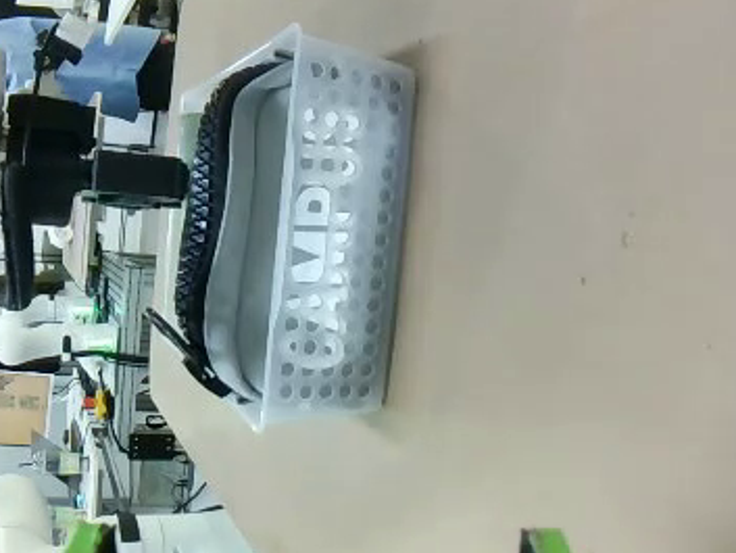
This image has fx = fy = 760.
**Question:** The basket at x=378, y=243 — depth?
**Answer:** Estimated at 41.3 cm.

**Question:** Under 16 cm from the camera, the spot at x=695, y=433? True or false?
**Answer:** False

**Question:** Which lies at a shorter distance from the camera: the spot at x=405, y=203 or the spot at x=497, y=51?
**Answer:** The nearer one is the spot at x=497, y=51.

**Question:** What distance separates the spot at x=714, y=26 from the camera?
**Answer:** I'd estimate 22.6 cm.

